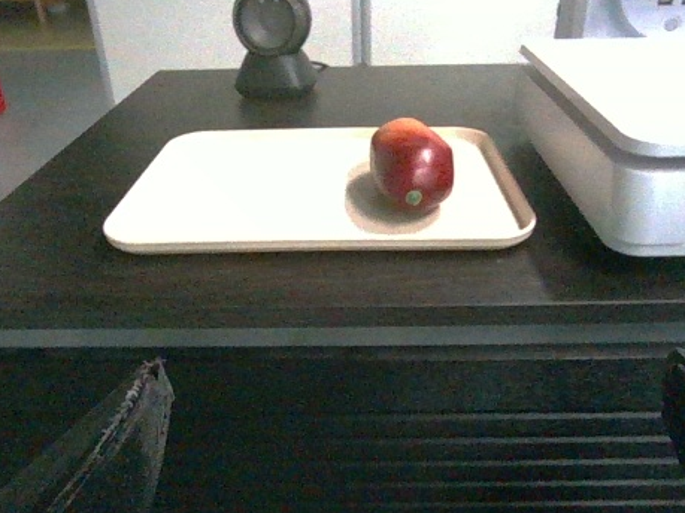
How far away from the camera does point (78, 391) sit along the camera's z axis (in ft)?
1.29

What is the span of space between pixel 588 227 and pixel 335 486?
9.96 inches

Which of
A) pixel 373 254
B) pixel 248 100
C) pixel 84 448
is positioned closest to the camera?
pixel 84 448

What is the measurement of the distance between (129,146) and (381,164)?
297 millimetres

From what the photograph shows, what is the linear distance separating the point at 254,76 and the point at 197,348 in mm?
448

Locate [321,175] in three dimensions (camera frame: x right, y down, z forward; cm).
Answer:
(-1.8, -7.0, 51.7)

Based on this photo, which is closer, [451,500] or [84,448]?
[84,448]

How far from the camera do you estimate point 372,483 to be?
411 millimetres

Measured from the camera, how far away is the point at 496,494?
415mm

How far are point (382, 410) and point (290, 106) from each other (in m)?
0.43

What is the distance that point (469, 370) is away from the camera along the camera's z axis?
14.44 inches

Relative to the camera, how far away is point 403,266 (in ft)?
1.27

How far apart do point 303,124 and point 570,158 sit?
307 mm

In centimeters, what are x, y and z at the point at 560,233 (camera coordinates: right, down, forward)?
(15.2, -1.6, 41.3)

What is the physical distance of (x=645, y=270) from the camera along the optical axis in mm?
367

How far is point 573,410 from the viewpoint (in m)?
0.38

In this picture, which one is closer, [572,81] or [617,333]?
[617,333]

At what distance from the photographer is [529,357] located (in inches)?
14.27

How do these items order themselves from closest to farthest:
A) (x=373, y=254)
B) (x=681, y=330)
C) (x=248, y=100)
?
(x=681, y=330)
(x=373, y=254)
(x=248, y=100)

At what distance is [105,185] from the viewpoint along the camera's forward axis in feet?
1.71

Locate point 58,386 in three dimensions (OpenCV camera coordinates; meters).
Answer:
(-0.184, 0.085, 0.394)

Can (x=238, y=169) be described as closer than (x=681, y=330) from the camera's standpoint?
No

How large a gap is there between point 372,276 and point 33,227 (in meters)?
0.26
